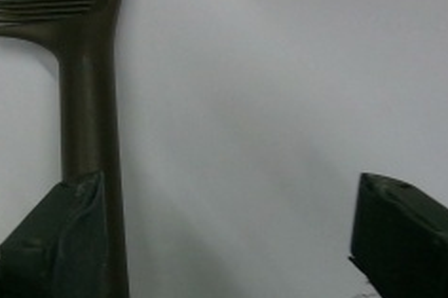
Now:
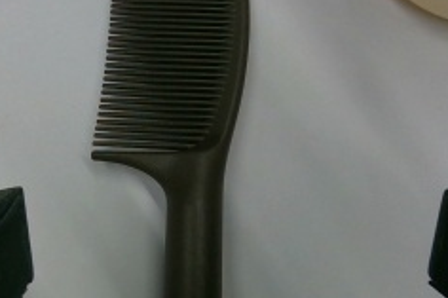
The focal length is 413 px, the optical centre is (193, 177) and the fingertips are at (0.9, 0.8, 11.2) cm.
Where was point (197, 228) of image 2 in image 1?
[85, 77]
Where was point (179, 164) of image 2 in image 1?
[67, 26]
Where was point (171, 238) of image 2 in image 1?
[63, 94]
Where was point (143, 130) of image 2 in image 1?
[31, 1]
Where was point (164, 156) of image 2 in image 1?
[52, 22]
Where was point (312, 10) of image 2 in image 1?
out of view
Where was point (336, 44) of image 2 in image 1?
out of view
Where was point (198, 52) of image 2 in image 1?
out of view
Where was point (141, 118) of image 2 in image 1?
out of view
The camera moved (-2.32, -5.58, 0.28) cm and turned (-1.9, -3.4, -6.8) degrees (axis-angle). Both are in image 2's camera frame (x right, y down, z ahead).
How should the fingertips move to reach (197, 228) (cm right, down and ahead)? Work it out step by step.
Same point in image 1: (85, 77)
Lens distortion: small
Corrected for the turn = (85, 77) rotated by (1.9, 3.4, 6.8) degrees = (123, 53)
Disparity in y = 53 - 228 = -175 px
Pixels from centre = 53 - 177 = -124 px
Depth = (focal length · move down - pixels from centre · move ahead) / disparity = (413 · (-5.58) - (-124) · 0.28) / (-175) = (-2304.54 - (-34.72)) / (-175) = -2269.82 / (-175) = 13.0 cm
Right of the camera = (x - centre x) · depth / focal length = (197 - 193) · 13.0 / 413 = 0.1 cm
Down from the camera = (y - centre y) · depth / focal length = (228 - 177) · 13.0 / 413 = 1.6 cm
Offset = (right, down, depth) - fingertips = (0.1, 1.6, 13.0) - (0.9, 0.8, 11.2) = (-0.8, 0.8, 1.8) cm
Between the fingers? maybe
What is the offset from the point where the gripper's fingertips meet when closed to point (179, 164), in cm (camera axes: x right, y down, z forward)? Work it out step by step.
Same point in image 1: (67, 26)
Lens distortion: small
Corrected for the turn = (67, 26) rotated by (1.9, 3.4, 6.8) degrees = (111, 0)
Disparity in y = 0 - 164 = -164 px
Pixels from centre = 0 - 177 = -177 px
Depth = (focal length · move down - pixels from centre · move ahead) / disparity = (413 · (-5.58) - (-177) · 0.28) / (-164) = (-2304.54 - (-49.56)) / (-164) = -2254.98 / (-164) = 13.7 cm
Right of the camera = (x - centre x) · depth / focal length = (179 - 193) · 13.7 / 413 = -0.5 cm
Down from the camera = (y - centre y) · depth / focal length = (164 - 177) · 13.7 / 413 = -0.4 cm
Offset = (right, down, depth) - fingertips = (-0.5, -0.4, 13.7) - (0.9, 0.8, 11.2) = (-1.4, -1.2, 2.5) cm
Between the fingers? no
